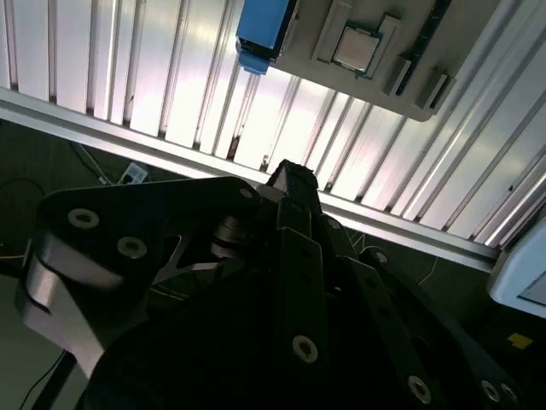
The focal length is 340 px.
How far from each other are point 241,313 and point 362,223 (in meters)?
0.37

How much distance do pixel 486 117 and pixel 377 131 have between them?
0.11 meters

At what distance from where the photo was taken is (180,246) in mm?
98

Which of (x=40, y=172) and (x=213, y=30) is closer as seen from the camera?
(x=213, y=30)

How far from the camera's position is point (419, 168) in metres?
0.38

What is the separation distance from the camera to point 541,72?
323 mm

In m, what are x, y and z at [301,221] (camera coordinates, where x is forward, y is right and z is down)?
(0.115, 0.010, 0.006)

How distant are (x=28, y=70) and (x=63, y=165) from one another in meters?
1.16

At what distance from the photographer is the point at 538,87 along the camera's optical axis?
0.33 meters

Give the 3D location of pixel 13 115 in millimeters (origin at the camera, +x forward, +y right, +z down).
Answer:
(371, -286, -97)

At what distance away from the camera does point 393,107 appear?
1.117 feet

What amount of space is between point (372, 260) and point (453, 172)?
322 millimetres

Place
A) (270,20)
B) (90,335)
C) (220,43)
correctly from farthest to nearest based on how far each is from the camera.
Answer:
(220,43), (270,20), (90,335)

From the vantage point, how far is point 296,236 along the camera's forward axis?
99mm

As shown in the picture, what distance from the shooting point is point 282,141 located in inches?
14.76

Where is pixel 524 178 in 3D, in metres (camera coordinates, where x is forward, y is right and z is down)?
(0.382, 0.289, -0.028)

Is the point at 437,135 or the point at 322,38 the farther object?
the point at 437,135

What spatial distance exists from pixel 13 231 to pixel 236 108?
5.427ft

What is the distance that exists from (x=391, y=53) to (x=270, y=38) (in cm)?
18.5

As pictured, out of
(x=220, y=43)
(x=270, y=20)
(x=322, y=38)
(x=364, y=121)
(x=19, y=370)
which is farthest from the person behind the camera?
(x=19, y=370)

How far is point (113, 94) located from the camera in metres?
0.36

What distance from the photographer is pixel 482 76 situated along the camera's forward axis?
1.077 feet

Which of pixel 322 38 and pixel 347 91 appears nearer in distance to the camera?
pixel 322 38
